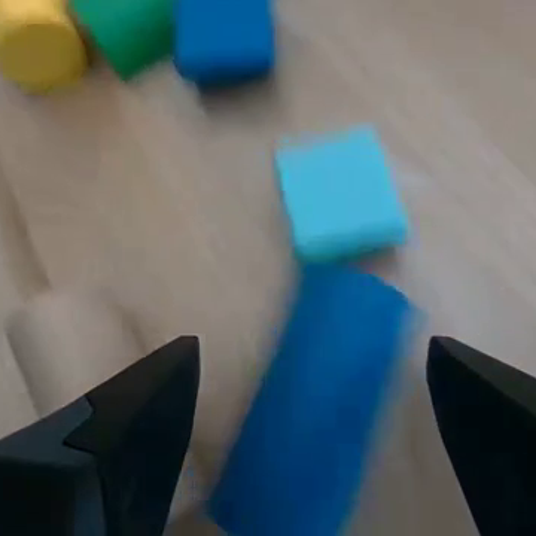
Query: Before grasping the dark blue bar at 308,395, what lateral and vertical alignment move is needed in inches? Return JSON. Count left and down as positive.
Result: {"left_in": 0.1, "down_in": 0.4}
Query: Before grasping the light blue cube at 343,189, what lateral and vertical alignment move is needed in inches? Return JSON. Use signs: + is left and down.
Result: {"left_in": -0.4, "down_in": -1.2}
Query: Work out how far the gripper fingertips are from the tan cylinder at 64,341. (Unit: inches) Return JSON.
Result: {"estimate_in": 2.4}
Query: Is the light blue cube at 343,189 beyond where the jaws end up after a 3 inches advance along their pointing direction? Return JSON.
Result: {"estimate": false}
